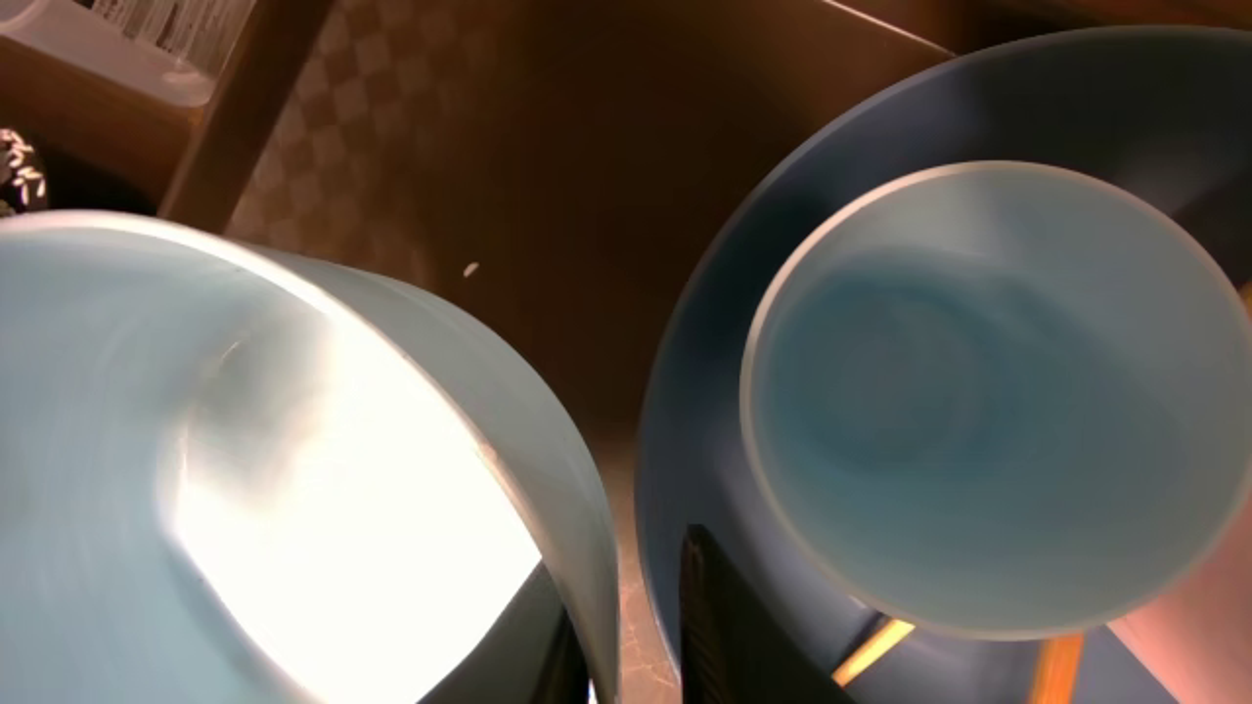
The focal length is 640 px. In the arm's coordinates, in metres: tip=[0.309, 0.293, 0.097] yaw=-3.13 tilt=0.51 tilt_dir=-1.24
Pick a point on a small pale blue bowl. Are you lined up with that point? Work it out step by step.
Small pale blue bowl: pixel (979, 392)
Spot straight below the gripper: (661, 508)
Gap right in the image ≈ 0.083 m
Gap up in the image ≈ 0.028 m
Image right, in the arm's axes = (cos(yaw), sin(yaw)) = (cos(-3.13), sin(-3.13)) = (-1.000, -0.012)
Image up, in the arm's axes = (-sin(yaw), cos(yaw)) = (0.012, -1.000)
Move = gap right × image right + gap up × image up = 0.083 × (-1.000, -0.012) + 0.028 × (0.012, -1.000) = (-0.083, -0.029) m
Target = tip + move = (0.309, 0.293) + (-0.083, -0.029) = (0.226, 0.264) m
Distance to move = √((-0.083)² + (-0.029)²) = 0.088 m
Lined up (within 0.02 m)? 0.088 ≥ 0.02, so no
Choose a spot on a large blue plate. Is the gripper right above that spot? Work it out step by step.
Large blue plate: pixel (685, 392)
Spot straight below the gripper: (661, 508)
Gap right in the image ≈ 0.005 m
Gap up in the image ≈ 0.028 m
Image right, in the arm's axes = (cos(yaw), sin(yaw)) = (cos(-3.13), sin(-3.13)) = (-1.000, -0.012)
Image up, in the arm's axes = (-sin(yaw), cos(yaw)) = (0.012, -1.000)
Move = gap right × image right + gap up × image up = 0.005 × (-1.000, -0.012) + 0.028 × (0.012, -1.000) = (-0.005, -0.028) m
Target = tip + move = (0.309, 0.293) + (-0.005, -0.028) = (0.304, 0.265) m
Distance to move = √((-0.005)² + (-0.028)²) = 0.028 m
Lined up (within 0.02 m)? 0.028 ≥ 0.02, so no
